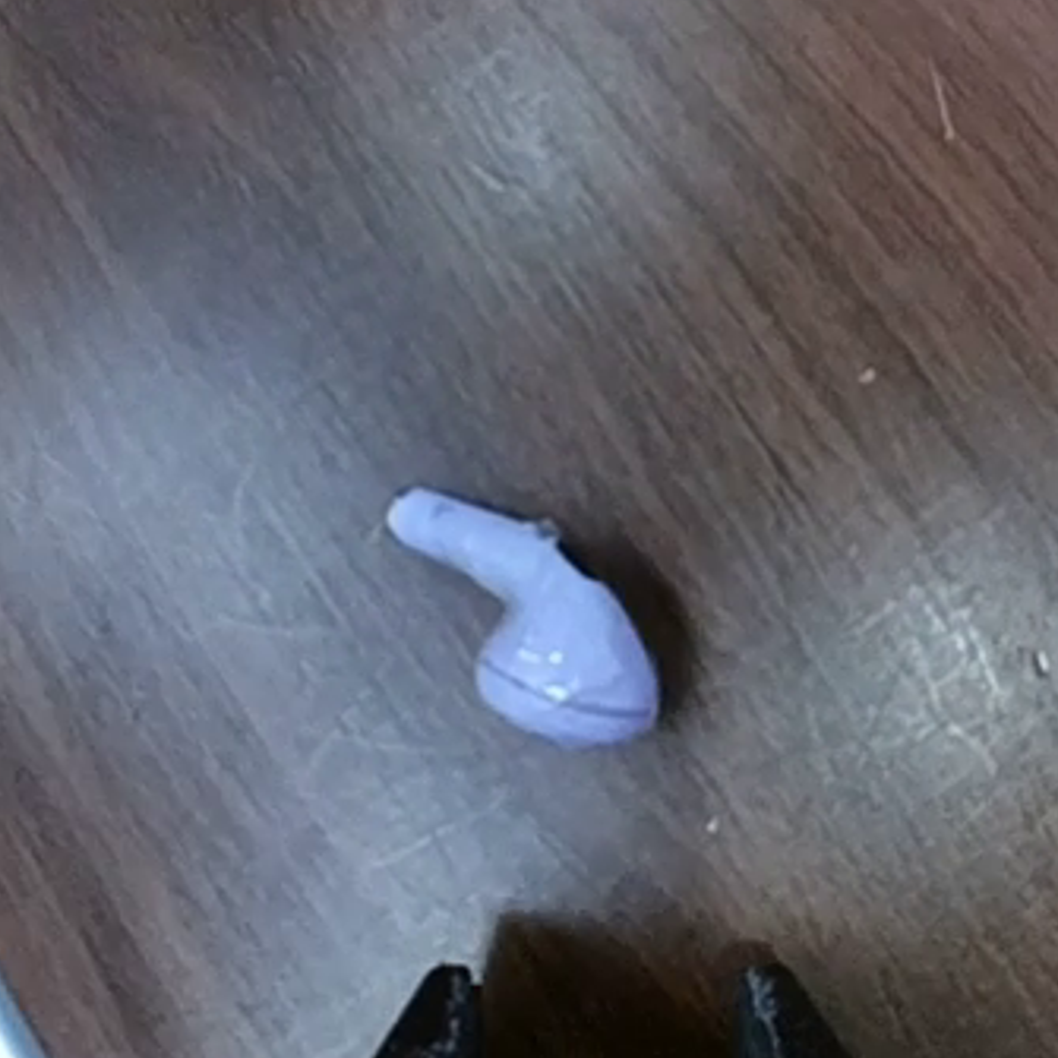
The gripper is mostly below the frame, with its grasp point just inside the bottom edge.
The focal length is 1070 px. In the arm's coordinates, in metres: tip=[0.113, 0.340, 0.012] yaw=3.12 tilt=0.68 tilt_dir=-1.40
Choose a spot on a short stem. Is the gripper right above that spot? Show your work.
Short stem: pixel (472, 538)
Going straight down, the gripper lands at: (612, 1013)
Error right in the image ≈ -0.011 m
Error up in the image ≈ 0.046 m
Image right, in the arm's axes = (cos(yaw), sin(yaw)) = (cos(3.12), sin(3.12)) = (-1.000, 0.022)
Image up, in the arm's axes = (-sin(yaw), cos(yaw)) = (-0.022, -1.000)
Move = error right × image right + error up × image up = -0.011 × (-1.000, 0.022) + 0.046 × (-0.022, -1.000) = (0.010, -0.046) m
Target = tip + move = (0.113, 0.340) + (0.010, -0.046) = (0.123, 0.294) m
Distance to move = √(0.010² + (-0.046)²) = 0.047 m
Lined up (within 0.02 m)? 0.047 ≥ 0.02, so no
